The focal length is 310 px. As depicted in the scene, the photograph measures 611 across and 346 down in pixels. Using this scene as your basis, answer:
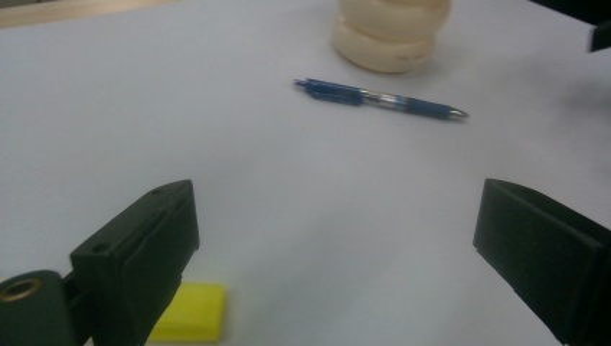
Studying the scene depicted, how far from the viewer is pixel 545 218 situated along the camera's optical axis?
69 mm

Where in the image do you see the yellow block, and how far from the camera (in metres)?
[189,320], 0.132 metres

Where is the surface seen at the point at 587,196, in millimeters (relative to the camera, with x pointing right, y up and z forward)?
(202, -17, 221)

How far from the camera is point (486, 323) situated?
0.16 metres

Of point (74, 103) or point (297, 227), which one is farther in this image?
point (74, 103)

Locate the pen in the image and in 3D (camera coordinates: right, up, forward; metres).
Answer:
(378, 100), at (0.061, 0.059, 0.256)

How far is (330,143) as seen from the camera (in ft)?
0.75

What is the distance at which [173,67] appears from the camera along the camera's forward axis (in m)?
0.27

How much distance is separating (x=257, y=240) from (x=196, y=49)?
0.20m

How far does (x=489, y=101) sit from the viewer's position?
11.19 inches

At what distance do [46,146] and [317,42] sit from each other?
246 mm

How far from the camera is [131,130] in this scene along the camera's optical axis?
216 millimetres

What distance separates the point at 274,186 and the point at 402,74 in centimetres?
18.3

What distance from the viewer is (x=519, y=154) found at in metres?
0.24

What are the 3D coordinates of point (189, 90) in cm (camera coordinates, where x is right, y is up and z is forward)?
(-9.2, 6.6, 25.0)

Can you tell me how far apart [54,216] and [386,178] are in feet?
0.65

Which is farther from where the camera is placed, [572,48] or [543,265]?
[572,48]

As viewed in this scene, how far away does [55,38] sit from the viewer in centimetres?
27.6

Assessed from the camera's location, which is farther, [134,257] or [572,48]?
[572,48]
